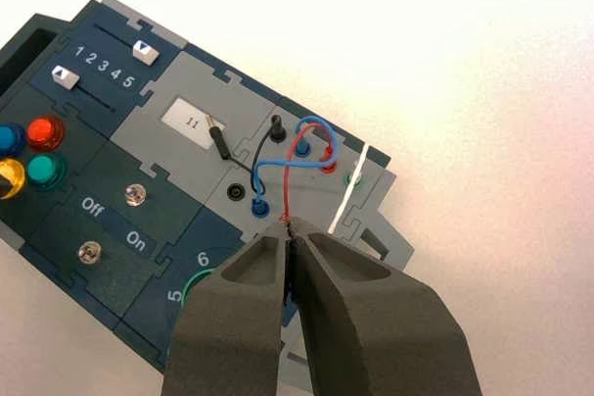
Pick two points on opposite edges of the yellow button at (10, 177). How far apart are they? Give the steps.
True size ≈ 3.1 cm
Edge pixels: (5, 159), (16, 194)
Size in pixels = √((16 - 5)² + (194 - 159)²) = 37 px
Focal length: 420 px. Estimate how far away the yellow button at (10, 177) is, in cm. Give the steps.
Distance from the camera = focal length · true size / size in pixels = 420 · 3.1 / 37 = 35.2 cm
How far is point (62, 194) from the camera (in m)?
0.329
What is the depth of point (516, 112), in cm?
40.4
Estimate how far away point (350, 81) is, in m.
0.430
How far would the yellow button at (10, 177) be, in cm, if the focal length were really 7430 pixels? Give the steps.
Distance from the camera = focal length · true size / size in pixels = 7430 · 3.1 / 37 = 622.5 cm
